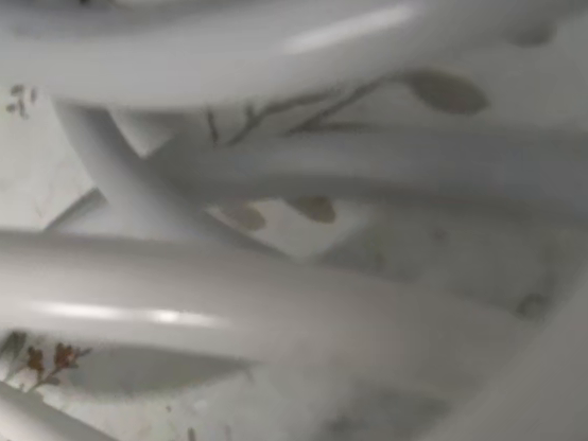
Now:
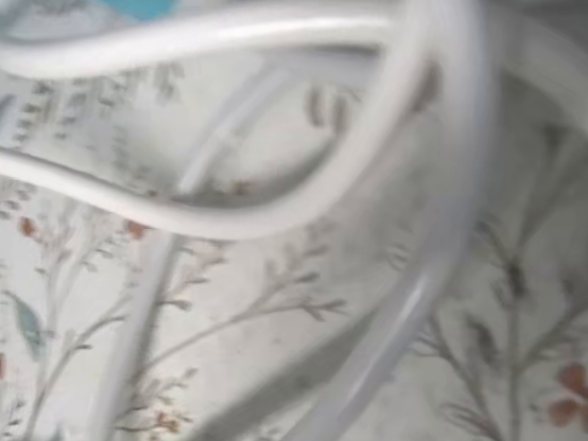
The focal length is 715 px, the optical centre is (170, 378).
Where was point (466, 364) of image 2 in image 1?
out of view
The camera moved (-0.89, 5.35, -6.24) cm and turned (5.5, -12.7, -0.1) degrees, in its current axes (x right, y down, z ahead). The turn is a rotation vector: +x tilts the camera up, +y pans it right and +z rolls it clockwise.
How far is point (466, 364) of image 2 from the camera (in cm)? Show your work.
Match in image 1: out of view, so can't triangulate
Estimated depth ~ 13.9 cm
